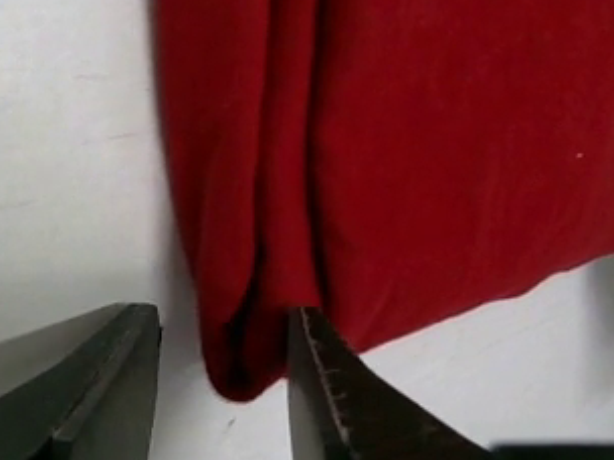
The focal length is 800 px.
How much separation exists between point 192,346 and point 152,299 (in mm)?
16

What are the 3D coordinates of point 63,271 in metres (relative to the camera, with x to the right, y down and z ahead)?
(-0.041, 0.007, 0.131)

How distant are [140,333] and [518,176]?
12.2 cm

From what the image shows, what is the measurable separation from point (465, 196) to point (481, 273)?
24 mm

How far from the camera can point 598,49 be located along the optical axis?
0.736ft

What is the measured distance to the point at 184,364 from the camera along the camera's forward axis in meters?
0.158

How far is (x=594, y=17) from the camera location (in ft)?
0.718

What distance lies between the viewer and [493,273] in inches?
8.38

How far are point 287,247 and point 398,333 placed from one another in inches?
2.04

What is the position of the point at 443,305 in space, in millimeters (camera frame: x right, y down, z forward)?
(34, 19, 201)

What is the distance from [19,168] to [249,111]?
4.1 centimetres

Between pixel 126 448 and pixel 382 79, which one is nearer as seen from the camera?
pixel 126 448

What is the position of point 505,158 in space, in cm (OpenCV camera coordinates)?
(5.0, -1.8, 20.4)

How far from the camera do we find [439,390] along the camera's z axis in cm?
23.8

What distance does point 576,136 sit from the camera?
0.228 metres

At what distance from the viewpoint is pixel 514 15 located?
19.5 cm

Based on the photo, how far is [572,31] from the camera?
21.4 centimetres

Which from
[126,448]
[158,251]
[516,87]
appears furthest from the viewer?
[516,87]

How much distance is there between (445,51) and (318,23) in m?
0.039

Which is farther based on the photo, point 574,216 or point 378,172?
point 574,216

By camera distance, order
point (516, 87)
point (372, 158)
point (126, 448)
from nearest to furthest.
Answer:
point (126, 448)
point (372, 158)
point (516, 87)

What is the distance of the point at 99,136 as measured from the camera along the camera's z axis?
13.1 centimetres

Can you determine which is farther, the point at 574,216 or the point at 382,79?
the point at 574,216
